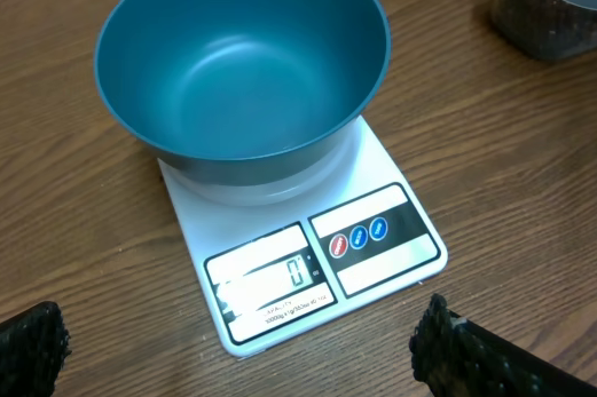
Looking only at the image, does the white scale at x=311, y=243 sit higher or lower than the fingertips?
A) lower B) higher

B

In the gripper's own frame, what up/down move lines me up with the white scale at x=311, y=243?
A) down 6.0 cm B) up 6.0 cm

A

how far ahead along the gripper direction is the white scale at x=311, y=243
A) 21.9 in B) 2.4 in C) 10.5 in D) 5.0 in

D

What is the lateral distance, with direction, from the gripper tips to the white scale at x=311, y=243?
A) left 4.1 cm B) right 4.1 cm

B

